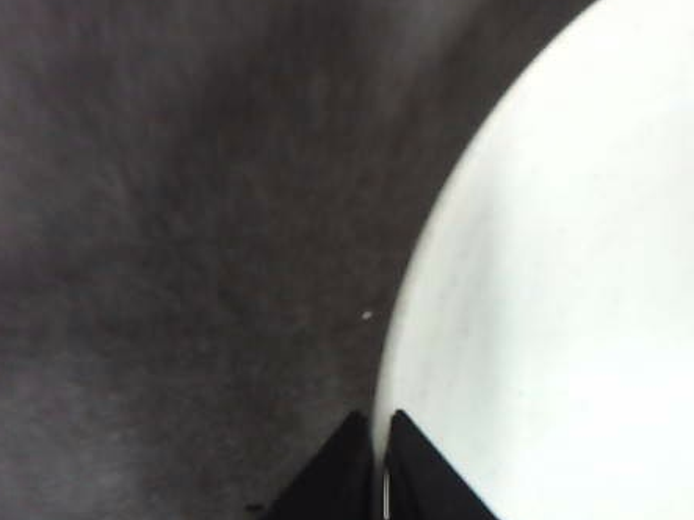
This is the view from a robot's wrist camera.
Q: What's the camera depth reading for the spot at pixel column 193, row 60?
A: 0.151 m
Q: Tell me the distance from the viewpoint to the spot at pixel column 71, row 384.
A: 0.150 m
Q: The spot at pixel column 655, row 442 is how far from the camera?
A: 0.141 m
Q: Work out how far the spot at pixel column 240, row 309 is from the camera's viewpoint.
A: 0.154 m
